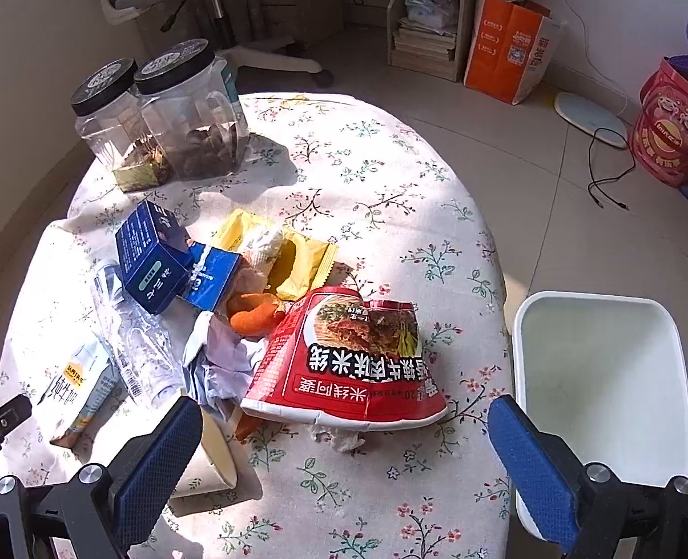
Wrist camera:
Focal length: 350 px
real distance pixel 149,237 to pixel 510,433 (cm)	31.2
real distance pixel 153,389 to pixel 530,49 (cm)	110.7
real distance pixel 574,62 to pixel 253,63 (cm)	107.6
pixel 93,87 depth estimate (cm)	28.9
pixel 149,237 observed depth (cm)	28.6
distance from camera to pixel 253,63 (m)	0.928
